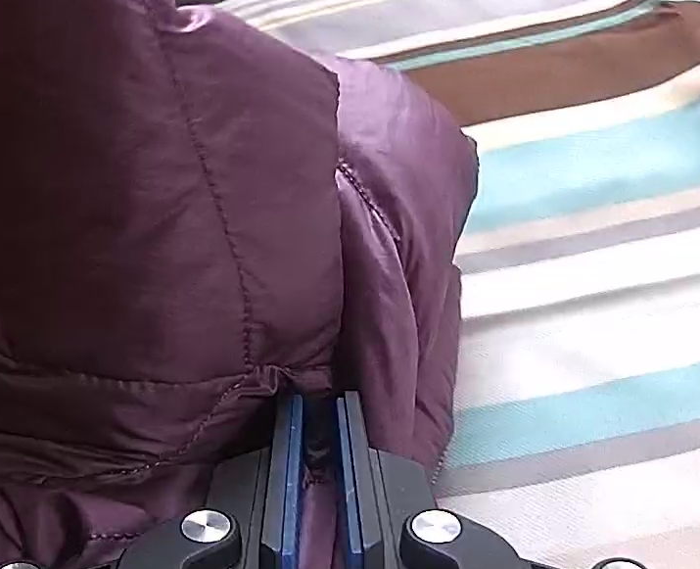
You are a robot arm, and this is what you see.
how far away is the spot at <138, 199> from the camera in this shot 10 centimeters.
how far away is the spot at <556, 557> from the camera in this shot 14 centimeters.
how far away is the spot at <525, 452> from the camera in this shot 16 centimeters.
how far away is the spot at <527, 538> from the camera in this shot 14 centimeters.
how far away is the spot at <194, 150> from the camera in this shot 10 centimeters.
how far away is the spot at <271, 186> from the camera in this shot 11 centimeters.
